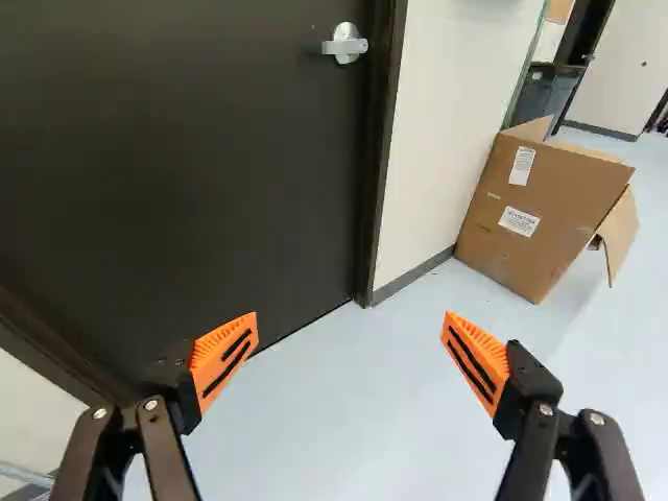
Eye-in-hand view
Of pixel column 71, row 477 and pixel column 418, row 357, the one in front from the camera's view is pixel column 71, row 477.
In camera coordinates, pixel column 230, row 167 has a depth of 0.59 meters.
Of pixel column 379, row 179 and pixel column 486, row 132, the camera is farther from pixel column 486, row 132.
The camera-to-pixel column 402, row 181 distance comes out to 0.86 meters.
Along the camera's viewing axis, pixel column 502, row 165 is 1.07 meters out.
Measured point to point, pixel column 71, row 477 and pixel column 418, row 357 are 1.01 meters apart.
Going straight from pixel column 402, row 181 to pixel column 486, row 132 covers 0.48 meters.
